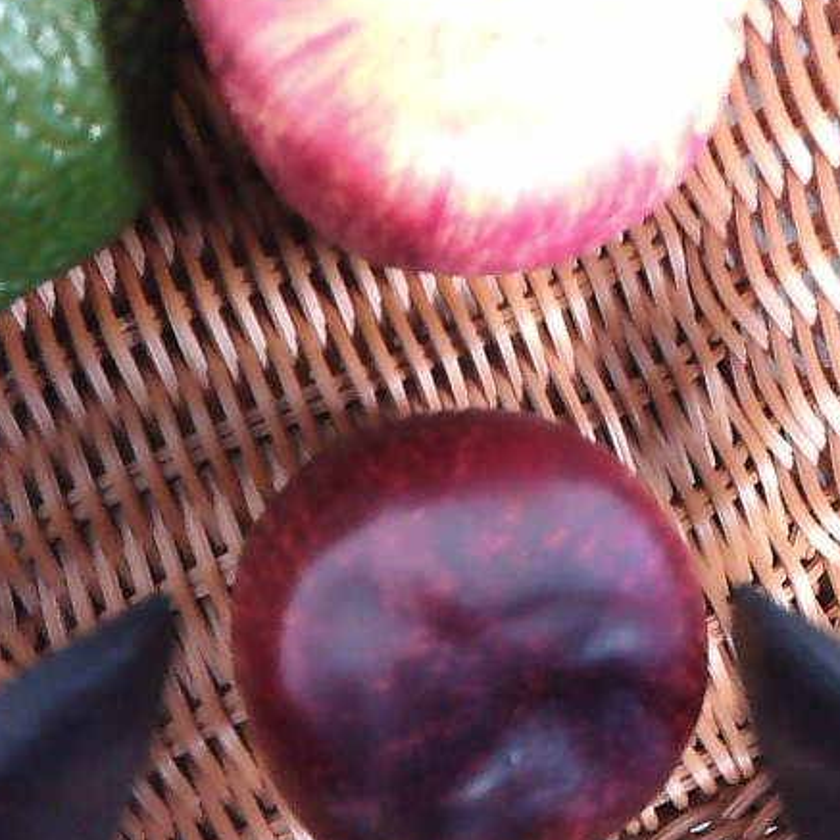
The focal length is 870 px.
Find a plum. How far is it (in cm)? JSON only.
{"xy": [469, 635], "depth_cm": 9.3}
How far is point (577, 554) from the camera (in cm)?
9.8
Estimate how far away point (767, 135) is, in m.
0.140
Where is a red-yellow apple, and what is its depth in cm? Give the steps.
Pixel: (477, 85)
Opposite edges: (229, 107), (719, 107)
Span in pixels = 719 - 229 = 490 px
True span: about 5.7 cm
Depth = focal length * true span / span in pixels = 870 * 5.7 / 490 = 10.1 cm
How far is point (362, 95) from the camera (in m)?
0.092
